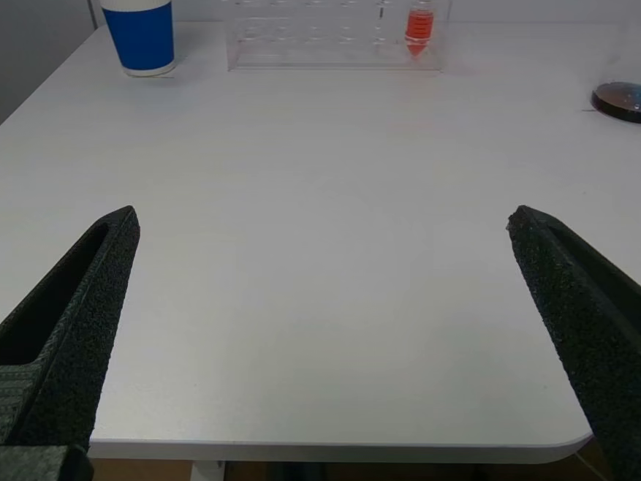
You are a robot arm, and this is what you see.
depth to the cup at (141, 24) (inches): 18
depth to the spot at (362, 435) (inches): 8
depth to the spot at (69, 144) (inches): 15
depth to the spot at (217, 173) (inches): 14
depth to the spot at (326, 274) (inches): 11
depth to the spot at (134, 332) (inches): 10
farther one between the spot at (215, 400) and the spot at (13, 33): spot at (13, 33)
measured distance the spot at (215, 400) to the cup at (141, 24) (inches): 16
